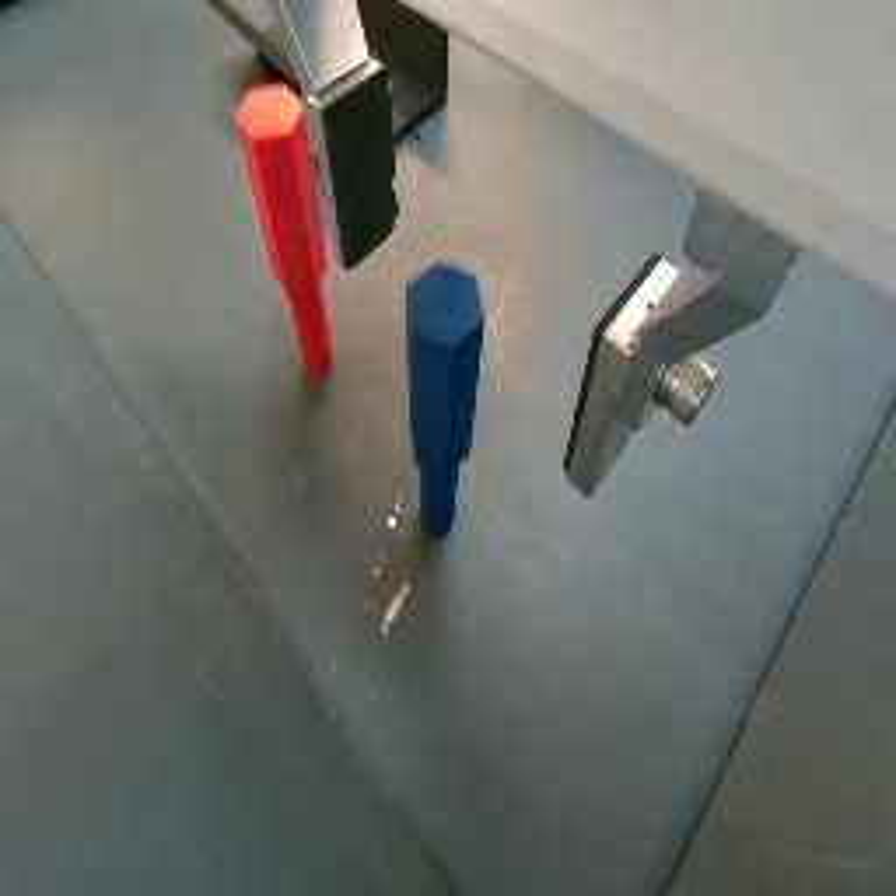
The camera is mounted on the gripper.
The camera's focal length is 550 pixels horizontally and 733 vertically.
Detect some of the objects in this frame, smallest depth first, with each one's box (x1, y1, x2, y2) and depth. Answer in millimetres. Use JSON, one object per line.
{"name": "blue hexagonal peg", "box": [406, 262, 483, 536], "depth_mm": 146}
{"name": "black metal bracket", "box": [206, 0, 448, 144], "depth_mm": 332}

